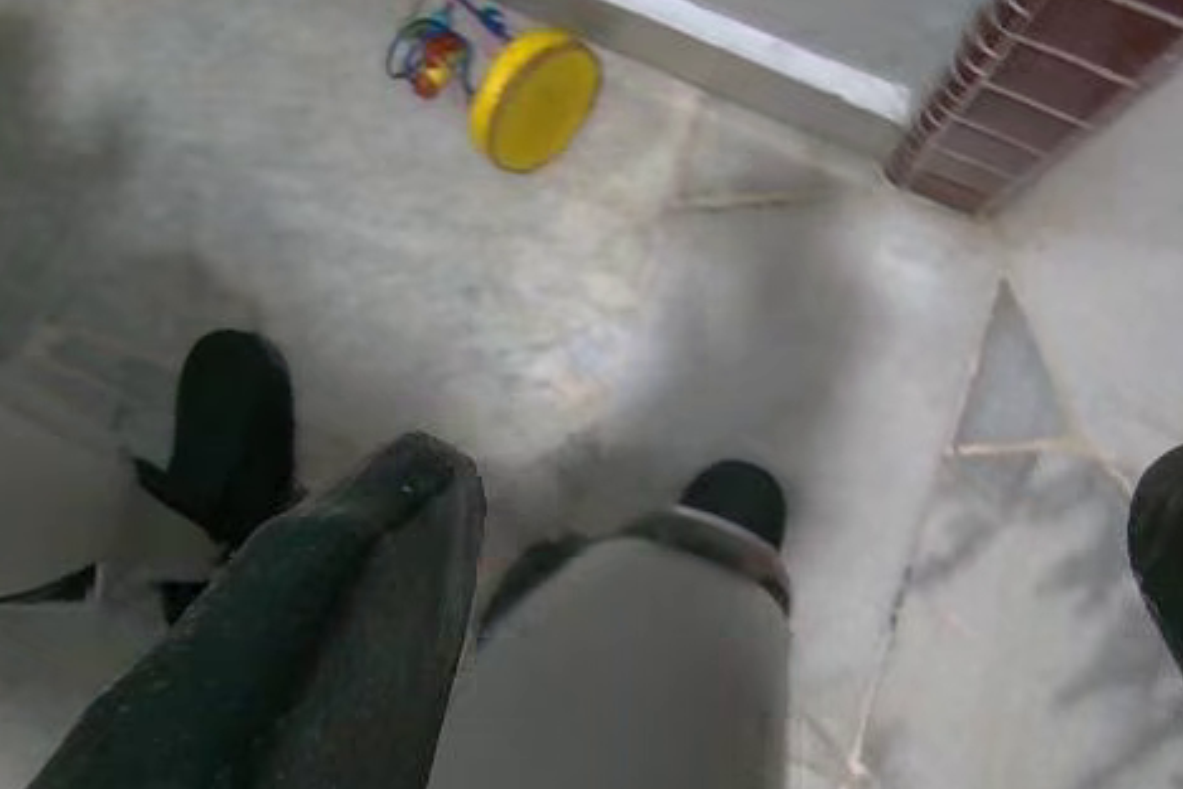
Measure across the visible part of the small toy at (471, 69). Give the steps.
Actual size ≈ 12.9 cm
Opposite edges: (397, 34), (582, 122)
Apparent size = √((582 - 397)² + (122 - 34)²) = 205 px
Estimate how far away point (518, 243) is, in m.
0.632
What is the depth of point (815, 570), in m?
0.631
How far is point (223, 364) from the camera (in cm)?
62.4
